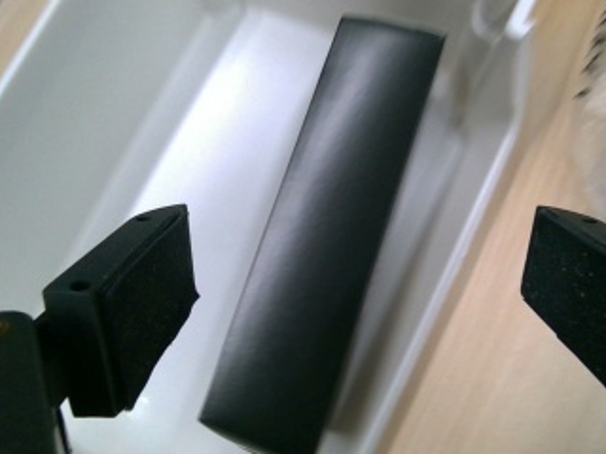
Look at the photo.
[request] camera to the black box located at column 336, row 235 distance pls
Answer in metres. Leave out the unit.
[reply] 0.160
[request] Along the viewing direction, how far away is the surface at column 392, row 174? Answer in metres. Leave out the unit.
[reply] 0.160
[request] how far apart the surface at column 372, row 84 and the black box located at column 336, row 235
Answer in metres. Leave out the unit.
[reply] 0.065
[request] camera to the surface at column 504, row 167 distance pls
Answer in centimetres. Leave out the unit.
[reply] 21.1
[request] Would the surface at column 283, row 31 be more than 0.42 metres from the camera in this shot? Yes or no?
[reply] no
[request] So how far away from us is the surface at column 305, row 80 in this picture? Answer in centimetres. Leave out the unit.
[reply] 24.6
